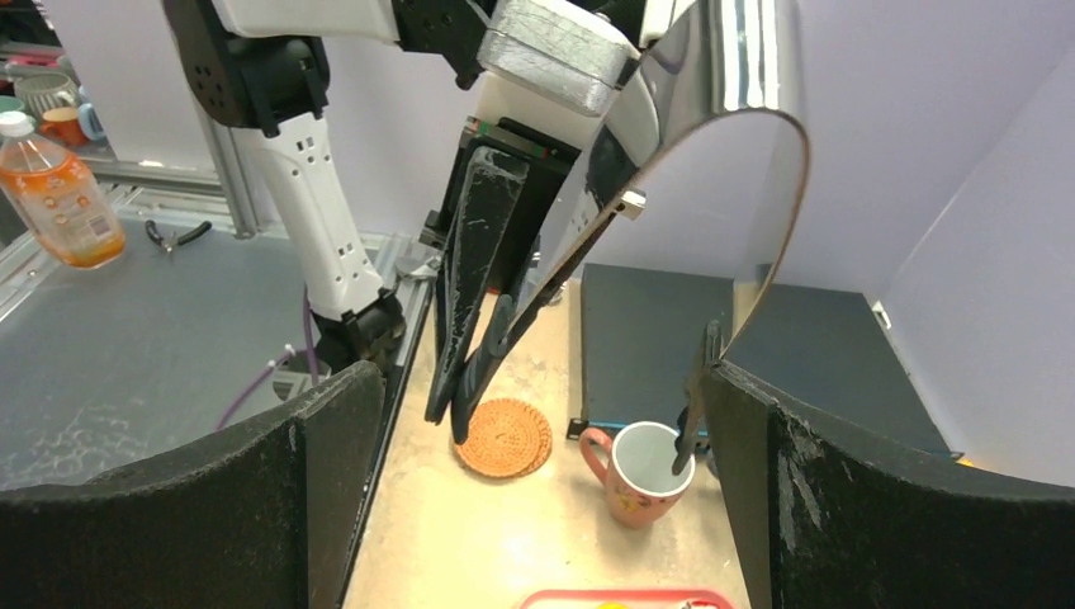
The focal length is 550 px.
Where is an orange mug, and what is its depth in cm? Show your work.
Location: (637, 443)
Edge pixels: (624, 428), (665, 511)
Size in pixels = √((665 − 624)² + (511 − 428)²) = 93 px
Real size ≈ 8.7 cm
Distance from the camera = focal length × real size / size in pixels = 550 × 8.7 / 93 = 51.5 cm
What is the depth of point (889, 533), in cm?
7.3
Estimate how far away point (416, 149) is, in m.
0.782
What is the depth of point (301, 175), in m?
0.474
